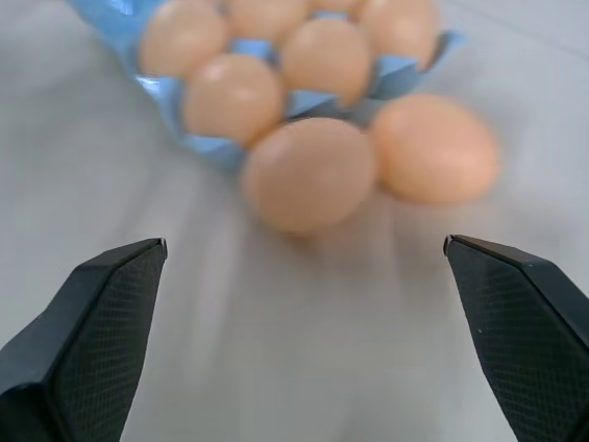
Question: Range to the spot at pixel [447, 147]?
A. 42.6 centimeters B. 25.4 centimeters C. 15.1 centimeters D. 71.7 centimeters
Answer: C.

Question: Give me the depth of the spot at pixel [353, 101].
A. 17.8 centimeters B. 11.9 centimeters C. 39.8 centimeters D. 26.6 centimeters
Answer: A.

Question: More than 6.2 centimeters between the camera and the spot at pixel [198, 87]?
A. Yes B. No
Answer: A.

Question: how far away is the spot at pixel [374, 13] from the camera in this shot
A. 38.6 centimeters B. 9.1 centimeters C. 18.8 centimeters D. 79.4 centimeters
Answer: C.

